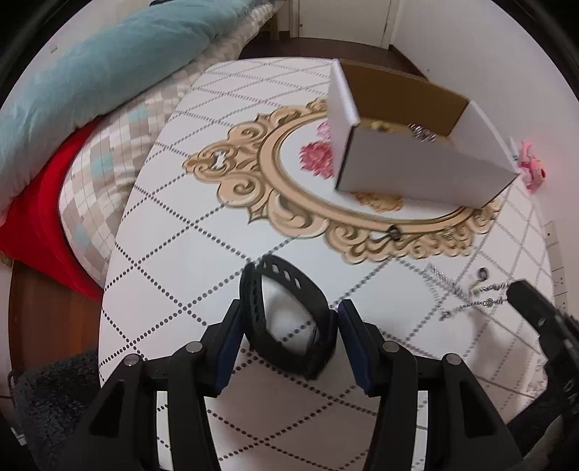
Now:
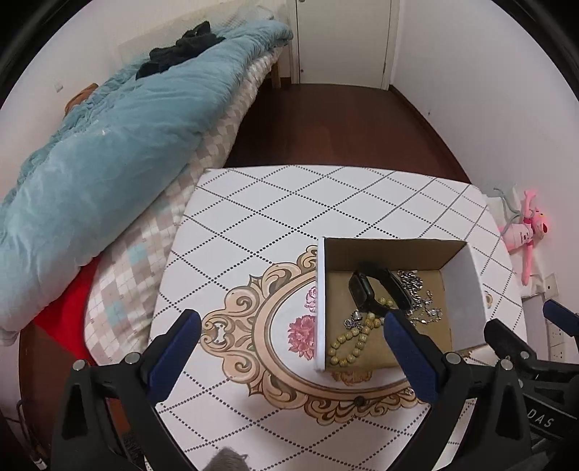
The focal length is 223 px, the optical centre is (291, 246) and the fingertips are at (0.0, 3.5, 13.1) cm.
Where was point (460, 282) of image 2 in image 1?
[471, 134]
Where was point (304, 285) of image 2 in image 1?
[315, 120]
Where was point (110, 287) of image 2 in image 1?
[102, 142]
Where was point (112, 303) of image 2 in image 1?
[99, 156]
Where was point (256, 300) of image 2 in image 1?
[263, 130]
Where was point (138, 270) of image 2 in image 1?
[136, 127]
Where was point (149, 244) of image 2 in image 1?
[151, 109]
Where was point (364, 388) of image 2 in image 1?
[397, 219]
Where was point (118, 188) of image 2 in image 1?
[135, 53]
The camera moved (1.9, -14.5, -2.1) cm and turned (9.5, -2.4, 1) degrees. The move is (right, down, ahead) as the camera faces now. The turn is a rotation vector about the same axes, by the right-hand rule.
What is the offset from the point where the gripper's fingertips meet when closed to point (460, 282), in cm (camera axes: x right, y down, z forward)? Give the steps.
Match in image 1: (471, 134)
Lens distortion: too large to triangulate
Estimated depth ~ 20.2 cm
Right of the camera ~ 19.7 cm
Down from the camera ~ 4.2 cm
Offset = (right, down, depth) - fingertips = (19.7, 4.2, 20.2) - (0.0, 3.5, 13.1) = (19.7, 0.7, 7.1) cm
Between the fingers? no
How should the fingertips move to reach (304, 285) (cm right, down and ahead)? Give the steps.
Match in image 1: (315, 120)
Lens distortion: too large to triangulate
Estimated depth ~ 25.3 cm
Right of the camera = (x - centre x) * depth / focal length = (304 - 291) * 25.3 / 223 = 1.5 cm
Down from the camera = (y - centre y) * depth / focal length = (285 - 246) * 25.3 / 223 = 4.4 cm
Offset = (right, down, depth) - fingertips = (1.5, 4.4, 25.3) - (0.0, 3.5, 13.1) = (1.5, 0.9, 12.2) cm
Between the fingers? no
